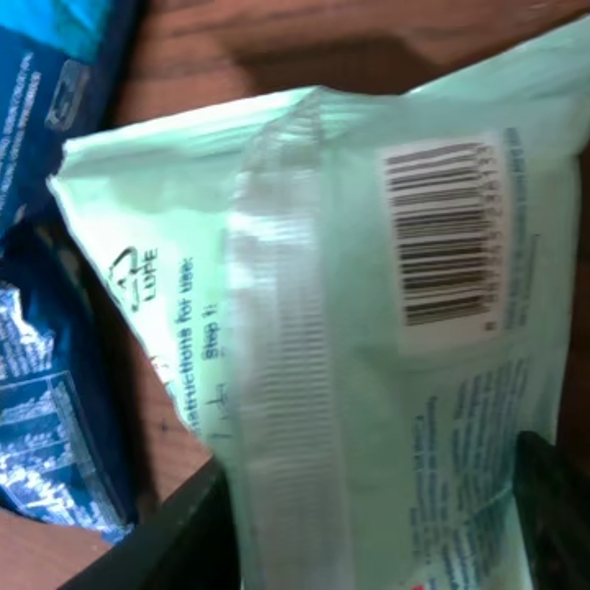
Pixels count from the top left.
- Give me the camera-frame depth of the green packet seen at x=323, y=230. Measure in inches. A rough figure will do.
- About 3 inches
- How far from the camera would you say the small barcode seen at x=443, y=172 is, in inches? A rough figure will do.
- About 3 inches
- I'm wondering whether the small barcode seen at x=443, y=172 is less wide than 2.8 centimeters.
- Yes
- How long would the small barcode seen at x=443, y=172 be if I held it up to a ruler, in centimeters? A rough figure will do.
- About 3 centimeters
